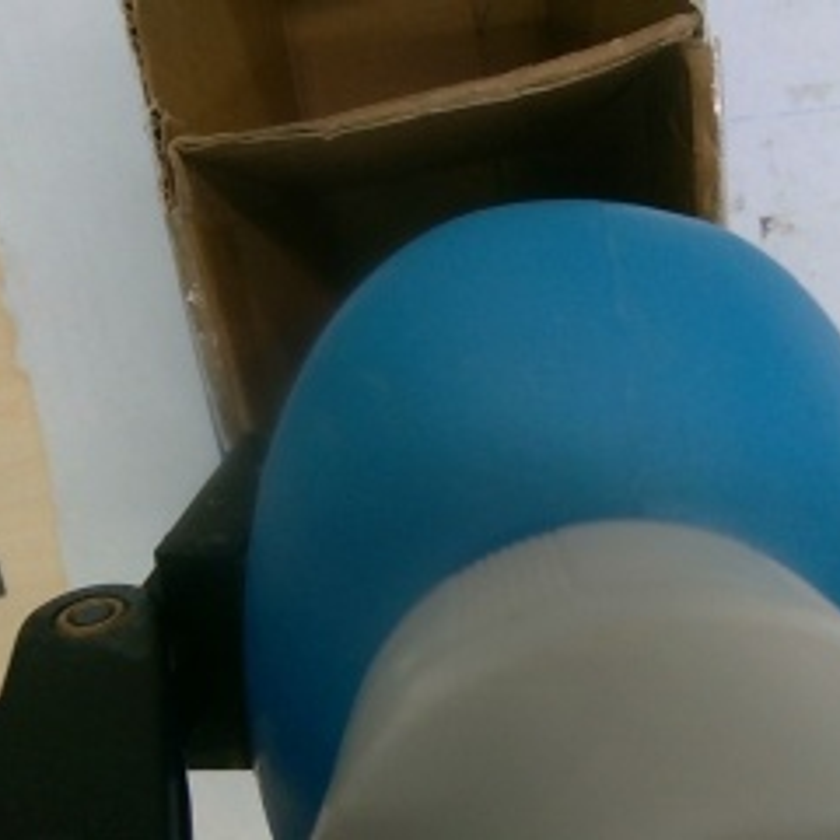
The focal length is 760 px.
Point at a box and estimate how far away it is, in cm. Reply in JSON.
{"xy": [358, 117], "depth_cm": 13.9}
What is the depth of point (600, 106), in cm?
18.4
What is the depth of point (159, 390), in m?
0.324
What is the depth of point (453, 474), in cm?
7.8
